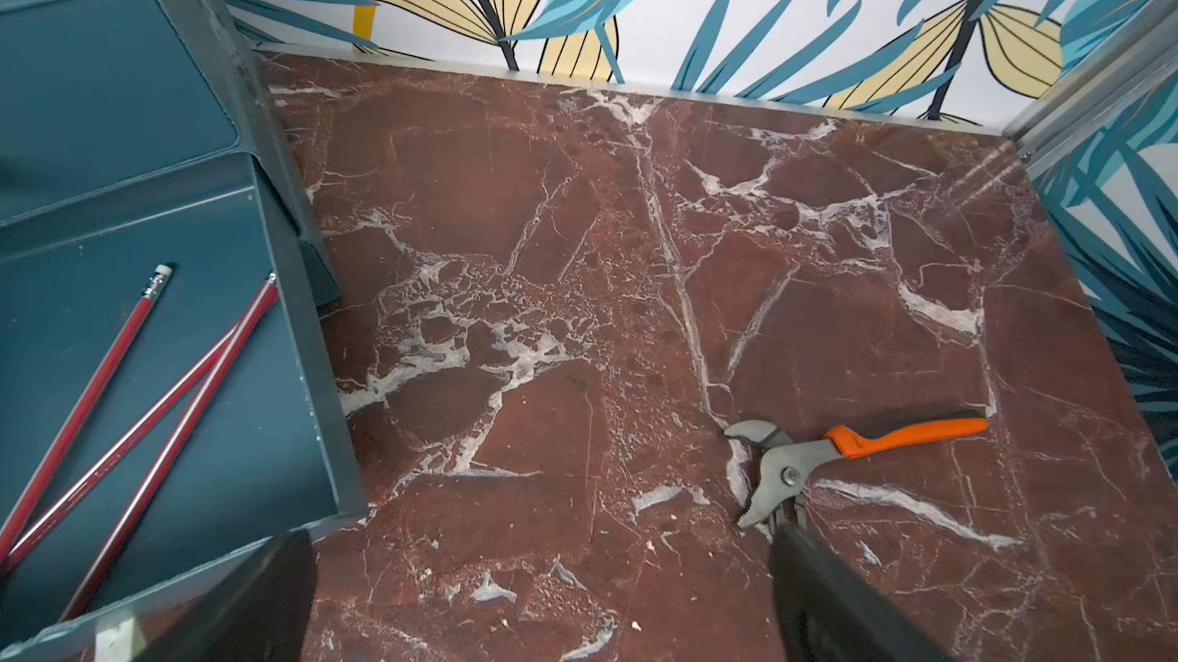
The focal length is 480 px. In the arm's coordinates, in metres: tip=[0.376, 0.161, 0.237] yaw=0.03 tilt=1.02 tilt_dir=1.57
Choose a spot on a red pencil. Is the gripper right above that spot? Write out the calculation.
Red pencil: pixel (18, 516)
Going straight down, the gripper lands at: (518, 584)
Gap right in the image ≈ -0.223 m
Gap up in the image ≈ 0.019 m
Image right, in the arm's axes = (cos(yaw), sin(yaw)) = (cos(0.03), sin(0.03)) = (1.000, 0.030)
Image up, in the arm's axes = (-sin(yaw), cos(yaw)) = (-0.030, 1.000)
Move = gap right × image right + gap up × image up = -0.223 × (1.000, 0.030) + 0.019 × (-0.030, 1.000) = (-0.224, 0.012) m
Goal = tip + move = (0.376, 0.161) + (-0.224, 0.012) = (0.152, 0.173) m
Length of the move = √((-0.224)² + 0.012²) = 0.224 m
Lined up (within 0.02 m)? 0.224 ≥ 0.02, so no
